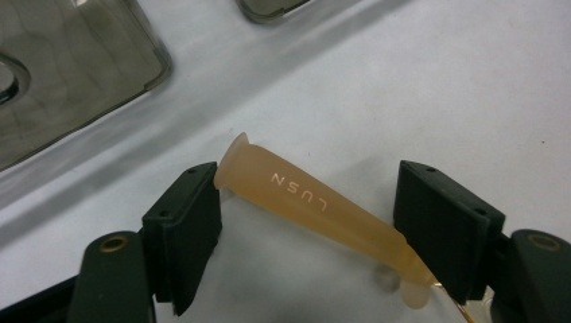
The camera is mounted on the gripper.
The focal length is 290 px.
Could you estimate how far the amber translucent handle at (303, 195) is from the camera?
9.1 centimeters
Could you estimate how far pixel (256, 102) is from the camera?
11.4 centimeters
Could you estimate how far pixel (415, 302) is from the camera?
9.8 centimeters
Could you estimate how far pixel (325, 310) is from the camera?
9.9 centimeters
